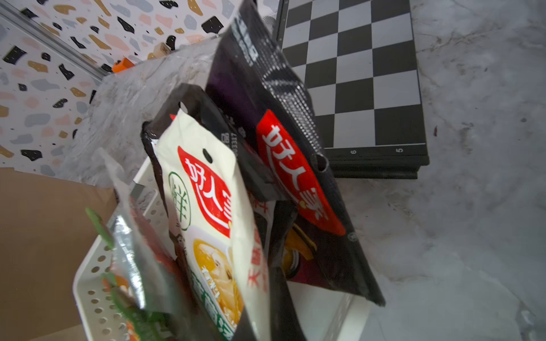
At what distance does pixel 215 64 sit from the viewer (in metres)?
0.105

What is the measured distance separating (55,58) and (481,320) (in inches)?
41.34

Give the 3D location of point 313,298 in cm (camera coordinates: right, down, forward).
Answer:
(4.6, 12.6, 20.0)

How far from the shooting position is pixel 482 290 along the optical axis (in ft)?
0.516

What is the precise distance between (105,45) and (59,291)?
2.141 feet

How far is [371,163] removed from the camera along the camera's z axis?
0.186 metres

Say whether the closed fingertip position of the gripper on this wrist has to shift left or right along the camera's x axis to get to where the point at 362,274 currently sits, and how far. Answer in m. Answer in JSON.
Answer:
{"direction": "right", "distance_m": 0.050}

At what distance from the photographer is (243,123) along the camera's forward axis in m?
0.113

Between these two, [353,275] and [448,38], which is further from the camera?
[448,38]

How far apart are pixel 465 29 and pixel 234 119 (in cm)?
30.7

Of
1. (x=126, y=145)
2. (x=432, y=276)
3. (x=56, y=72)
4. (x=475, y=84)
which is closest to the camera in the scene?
(x=432, y=276)

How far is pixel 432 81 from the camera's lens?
0.224 m

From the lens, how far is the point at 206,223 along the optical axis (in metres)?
0.120

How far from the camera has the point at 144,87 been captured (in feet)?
1.709

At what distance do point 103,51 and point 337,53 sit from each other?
74.5 centimetres

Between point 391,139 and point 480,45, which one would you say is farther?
point 480,45

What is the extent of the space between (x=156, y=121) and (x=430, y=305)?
27.9 centimetres

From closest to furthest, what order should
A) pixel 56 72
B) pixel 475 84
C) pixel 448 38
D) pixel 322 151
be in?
pixel 322 151
pixel 475 84
pixel 448 38
pixel 56 72

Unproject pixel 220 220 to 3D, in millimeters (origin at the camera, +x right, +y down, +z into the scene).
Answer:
(-28, 27, 109)

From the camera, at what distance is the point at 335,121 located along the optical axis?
0.703ft

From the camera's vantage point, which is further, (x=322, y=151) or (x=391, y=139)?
(x=391, y=139)

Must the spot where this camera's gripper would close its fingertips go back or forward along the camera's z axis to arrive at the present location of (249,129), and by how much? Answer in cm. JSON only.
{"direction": "forward", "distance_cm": 1.8}

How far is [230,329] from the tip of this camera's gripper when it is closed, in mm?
50

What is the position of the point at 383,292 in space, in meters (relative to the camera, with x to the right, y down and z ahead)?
(0.109, 0.109, 0.182)

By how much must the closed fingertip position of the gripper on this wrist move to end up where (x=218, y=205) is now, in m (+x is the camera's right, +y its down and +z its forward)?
(-0.029, -0.032, 0.012)

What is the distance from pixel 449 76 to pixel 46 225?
54.2cm

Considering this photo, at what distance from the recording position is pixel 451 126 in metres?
0.202
